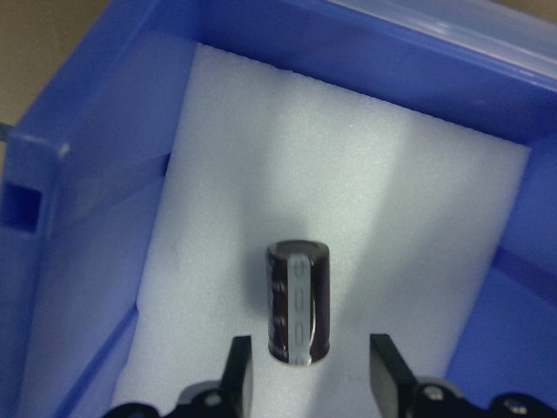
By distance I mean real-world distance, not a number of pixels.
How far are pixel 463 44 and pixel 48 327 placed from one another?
0.588ft

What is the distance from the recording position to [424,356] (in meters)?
0.249

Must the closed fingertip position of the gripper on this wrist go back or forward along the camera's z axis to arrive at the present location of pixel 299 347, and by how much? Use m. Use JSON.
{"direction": "forward", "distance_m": 0.036}

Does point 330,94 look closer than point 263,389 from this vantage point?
Yes

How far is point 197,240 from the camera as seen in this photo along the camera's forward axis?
227 mm

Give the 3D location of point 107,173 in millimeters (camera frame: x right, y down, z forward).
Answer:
(-58, -11, 133)

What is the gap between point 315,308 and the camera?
19.4 cm

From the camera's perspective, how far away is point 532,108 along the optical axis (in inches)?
7.33

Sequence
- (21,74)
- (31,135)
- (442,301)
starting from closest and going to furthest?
(31,135) → (21,74) → (442,301)

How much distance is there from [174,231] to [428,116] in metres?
0.154

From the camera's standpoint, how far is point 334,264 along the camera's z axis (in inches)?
9.19

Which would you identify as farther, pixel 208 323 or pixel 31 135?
pixel 208 323

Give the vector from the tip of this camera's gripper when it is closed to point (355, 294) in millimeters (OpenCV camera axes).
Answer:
(32, -8, 78)

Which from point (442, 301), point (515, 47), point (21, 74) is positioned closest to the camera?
point (515, 47)

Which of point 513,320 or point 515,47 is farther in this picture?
point 513,320

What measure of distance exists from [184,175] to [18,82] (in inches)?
3.93

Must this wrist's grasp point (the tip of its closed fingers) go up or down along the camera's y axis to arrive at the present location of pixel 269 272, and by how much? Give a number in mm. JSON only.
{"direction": "up", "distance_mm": 28}

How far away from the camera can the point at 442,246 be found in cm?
23.5

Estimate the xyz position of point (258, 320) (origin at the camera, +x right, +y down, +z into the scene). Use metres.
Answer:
(-0.015, 0.068, 0.238)

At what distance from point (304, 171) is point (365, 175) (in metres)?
0.034

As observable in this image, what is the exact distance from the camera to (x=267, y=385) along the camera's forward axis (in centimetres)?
24.7

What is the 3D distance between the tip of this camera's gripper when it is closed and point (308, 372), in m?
0.098

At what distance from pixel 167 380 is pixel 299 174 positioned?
5.79 inches

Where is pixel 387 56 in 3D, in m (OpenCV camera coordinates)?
(0.045, -0.065, 0.175)

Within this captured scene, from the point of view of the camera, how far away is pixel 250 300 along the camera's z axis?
235 millimetres

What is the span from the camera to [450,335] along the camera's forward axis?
24.6cm

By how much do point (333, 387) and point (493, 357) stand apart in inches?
3.70
